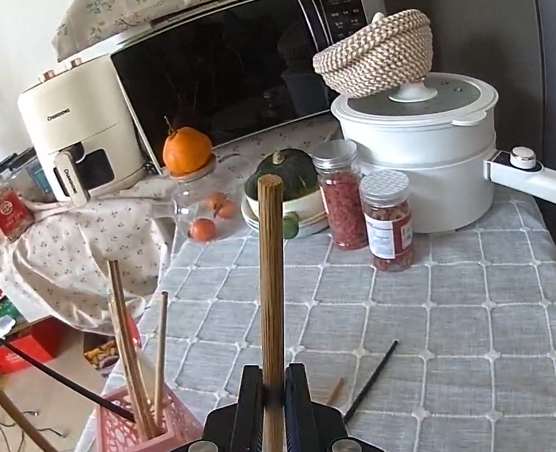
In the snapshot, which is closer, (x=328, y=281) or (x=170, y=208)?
(x=328, y=281)

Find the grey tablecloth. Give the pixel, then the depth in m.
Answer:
(458, 339), 0.356 m

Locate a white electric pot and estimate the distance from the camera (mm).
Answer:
[421, 154], 422 mm

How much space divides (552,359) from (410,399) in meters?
0.16

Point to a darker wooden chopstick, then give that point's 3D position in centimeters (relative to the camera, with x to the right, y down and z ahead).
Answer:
(272, 278), at (-0.2, 1.5, 11.2)

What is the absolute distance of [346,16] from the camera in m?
0.59

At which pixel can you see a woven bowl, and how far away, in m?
[375, 53], 0.420 m

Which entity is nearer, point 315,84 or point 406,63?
point 406,63

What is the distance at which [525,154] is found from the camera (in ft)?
1.27

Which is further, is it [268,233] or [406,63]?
[406,63]

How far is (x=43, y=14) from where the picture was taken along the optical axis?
72.2cm

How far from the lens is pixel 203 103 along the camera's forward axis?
636 millimetres

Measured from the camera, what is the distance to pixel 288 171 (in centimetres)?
56.2

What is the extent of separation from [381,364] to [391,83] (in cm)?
33.4

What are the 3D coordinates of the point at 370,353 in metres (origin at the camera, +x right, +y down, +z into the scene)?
(0.099, 0.133, 0.377)

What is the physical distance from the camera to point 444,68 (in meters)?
0.70

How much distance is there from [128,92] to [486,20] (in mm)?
620

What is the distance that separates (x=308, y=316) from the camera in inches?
17.51

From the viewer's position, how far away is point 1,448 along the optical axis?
28.40 inches

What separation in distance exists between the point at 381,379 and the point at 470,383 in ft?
0.30

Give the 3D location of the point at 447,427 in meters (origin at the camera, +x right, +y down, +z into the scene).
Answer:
(0.155, 0.176, 0.281)

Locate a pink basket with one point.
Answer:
(132, 438)

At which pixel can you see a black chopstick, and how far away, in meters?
[372, 379], 0.348 meters
